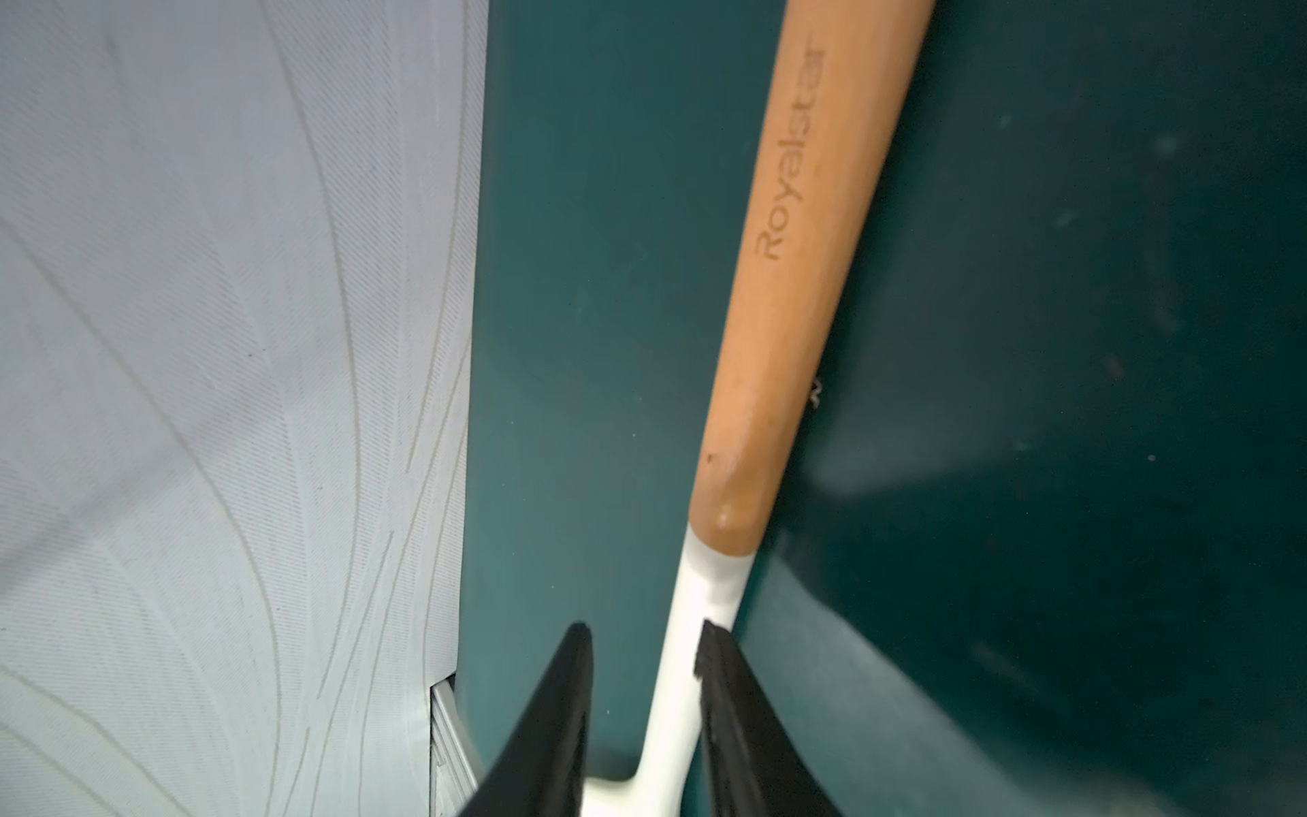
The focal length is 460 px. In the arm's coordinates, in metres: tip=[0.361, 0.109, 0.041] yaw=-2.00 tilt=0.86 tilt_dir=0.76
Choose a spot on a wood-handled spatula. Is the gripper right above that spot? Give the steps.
Wood-handled spatula: at (798, 282)
Going straight down, the gripper lands at: (698, 615)
Error right in the picture ~ 0.021 m
Error up in the picture ~ 0.069 m
Picture right, in the arm's axes = (cos(yaw), sin(yaw)) = (cos(-2.00), sin(-2.00)) = (-0.416, -0.909)
Picture up, in the arm's axes = (-sin(yaw), cos(yaw)) = (0.909, -0.416)
Move = error right * picture right + error up * picture up = 0.021 * (-0.416, -0.909) + 0.069 * (0.909, -0.416) = (0.054, -0.048) m
New position = tip + move = (0.361, 0.109) + (0.054, -0.048) = (0.415, 0.061) m
Distance to move = sqrt(0.054**2 + (-0.048)**2) = 0.072 m
Lined up (within 0.02 m)? 0.072 >= 0.02, so no
